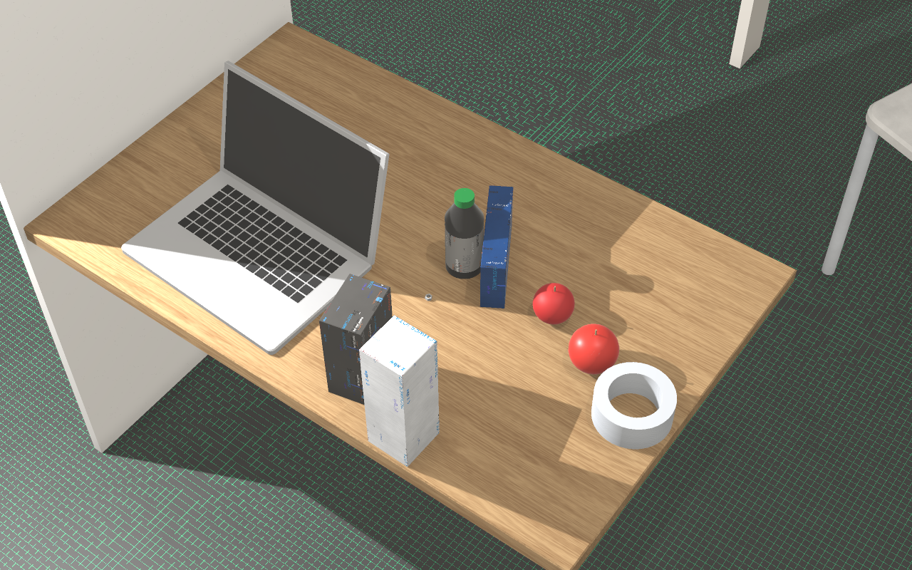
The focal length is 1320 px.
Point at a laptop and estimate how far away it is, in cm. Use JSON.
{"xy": [271, 216], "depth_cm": 211.1}
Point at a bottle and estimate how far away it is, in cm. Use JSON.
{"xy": [464, 236], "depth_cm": 196.7}
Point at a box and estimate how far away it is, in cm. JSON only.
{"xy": [351, 332], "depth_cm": 176.6}
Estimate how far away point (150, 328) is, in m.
2.539
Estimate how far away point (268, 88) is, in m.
2.018
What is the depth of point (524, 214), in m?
2.129
